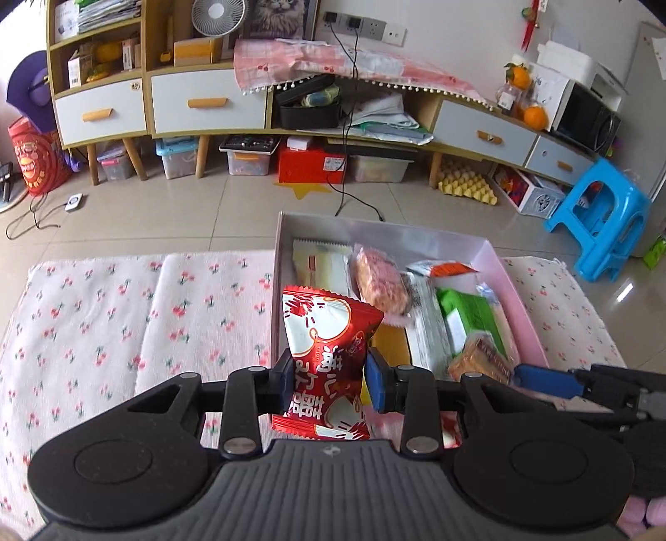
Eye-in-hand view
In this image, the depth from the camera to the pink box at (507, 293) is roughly 12in.
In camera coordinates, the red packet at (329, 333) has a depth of 5in.
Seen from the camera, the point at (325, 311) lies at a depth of 6in.
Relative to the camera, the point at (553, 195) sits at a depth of 44in.
